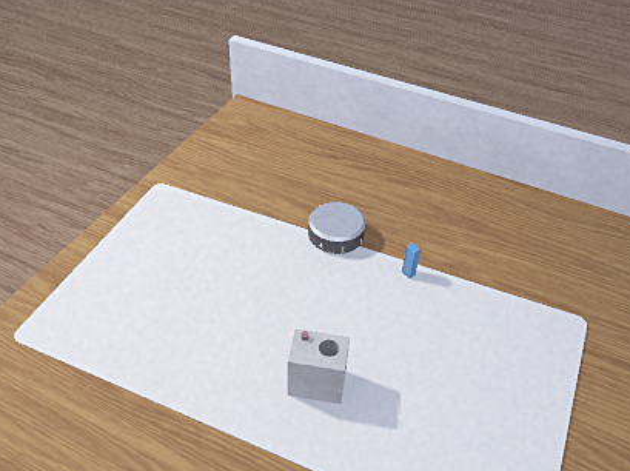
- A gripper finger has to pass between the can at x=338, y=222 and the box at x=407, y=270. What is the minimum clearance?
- 3.0 inches
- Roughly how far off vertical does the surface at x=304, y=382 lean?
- 0°
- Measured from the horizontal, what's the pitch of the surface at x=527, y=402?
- 0°
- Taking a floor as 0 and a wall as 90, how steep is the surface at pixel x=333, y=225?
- 0°
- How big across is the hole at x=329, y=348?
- 1.0 inches
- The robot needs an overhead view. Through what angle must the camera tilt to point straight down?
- 46°
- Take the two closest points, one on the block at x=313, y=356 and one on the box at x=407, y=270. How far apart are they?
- 7.4 inches
